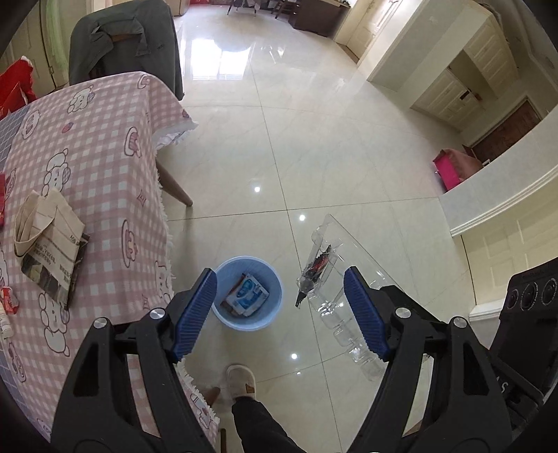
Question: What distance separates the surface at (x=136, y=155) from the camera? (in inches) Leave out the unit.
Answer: 10

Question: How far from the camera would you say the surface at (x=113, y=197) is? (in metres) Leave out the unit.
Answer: 0.20

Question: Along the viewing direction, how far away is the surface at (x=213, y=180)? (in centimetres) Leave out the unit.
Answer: 105

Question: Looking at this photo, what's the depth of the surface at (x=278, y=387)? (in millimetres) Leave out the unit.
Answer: 739

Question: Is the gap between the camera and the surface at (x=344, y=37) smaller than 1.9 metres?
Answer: no

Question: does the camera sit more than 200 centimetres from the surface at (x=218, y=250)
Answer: no

